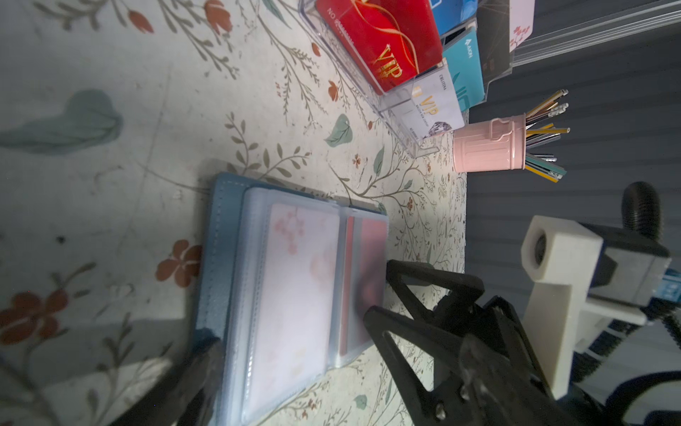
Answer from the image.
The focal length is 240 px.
**Give me the range from the camera to the spot at pixel [140, 118]. (Unit: cm) Reply in plain English.**
It's 7.8 centimeters away.

**how far away is the spot at pixel [586, 294] from the camera in this shot
(Unit: cm) Reply in plain English.**
It's about 12.1 centimeters away.

**Which is farther away in this picture, the spot at pixel [183, 211] or the spot at pixel [294, 333]? Reply in plain English.**
the spot at pixel [294, 333]

**Taking depth into account, what's the distance between the spot at pixel [610, 31] and the spot at pixel [140, 118] in cm? Reply in plain English.**
It's about 86.3 centimeters.

**Who is nearer to the camera, the spot at pixel [141, 384] or the spot at pixel [610, 31]? Reply in plain English.**
Looks like the spot at pixel [141, 384].

**So how far away from us is the spot at pixel [80, 343] in this picture in cm? Reply in plain English.**
Somewhere near 6.8 centimeters.

